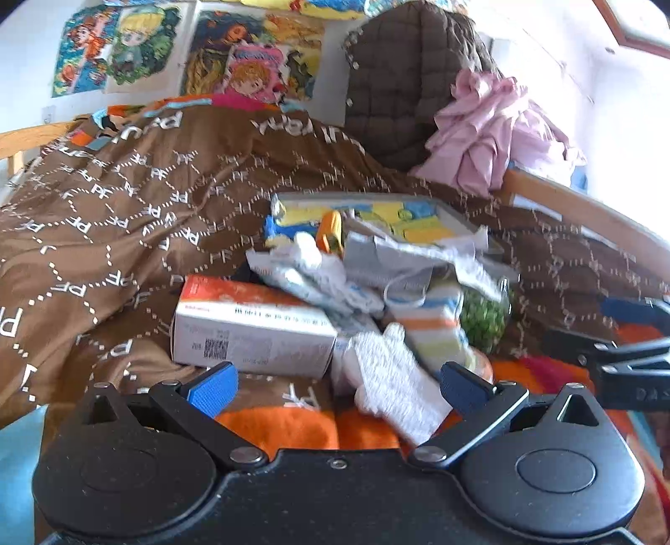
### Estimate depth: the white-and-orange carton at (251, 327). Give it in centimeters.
I'd estimate 23 centimeters.

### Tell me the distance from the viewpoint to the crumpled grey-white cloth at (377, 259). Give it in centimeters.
The camera is 30 centimeters from the crumpled grey-white cloth at (377, 259).

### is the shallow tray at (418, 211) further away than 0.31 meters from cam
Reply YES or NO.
YES

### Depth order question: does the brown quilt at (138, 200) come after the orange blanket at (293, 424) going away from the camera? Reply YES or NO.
YES

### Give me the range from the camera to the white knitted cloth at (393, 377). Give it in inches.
I'd estimate 9 inches.

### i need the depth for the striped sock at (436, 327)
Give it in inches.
Roughly 11 inches.

